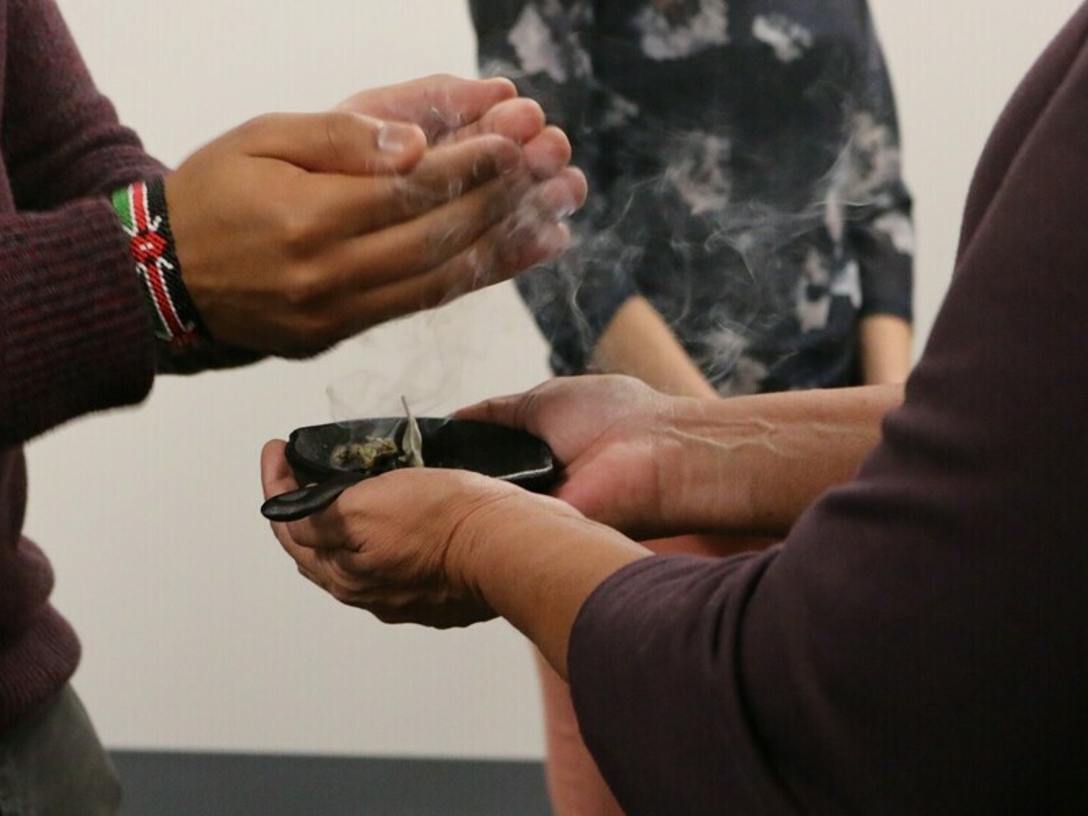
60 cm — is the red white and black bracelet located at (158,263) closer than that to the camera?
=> no
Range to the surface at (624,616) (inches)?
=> 30.9 in
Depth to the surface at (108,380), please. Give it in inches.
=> 32.3 in
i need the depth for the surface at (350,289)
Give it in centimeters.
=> 83.5 cm
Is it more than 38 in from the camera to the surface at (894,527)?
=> no
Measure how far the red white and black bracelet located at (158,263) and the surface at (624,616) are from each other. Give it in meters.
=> 0.228 m
